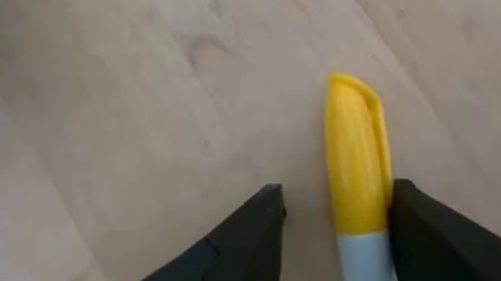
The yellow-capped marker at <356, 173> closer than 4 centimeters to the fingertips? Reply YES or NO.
YES

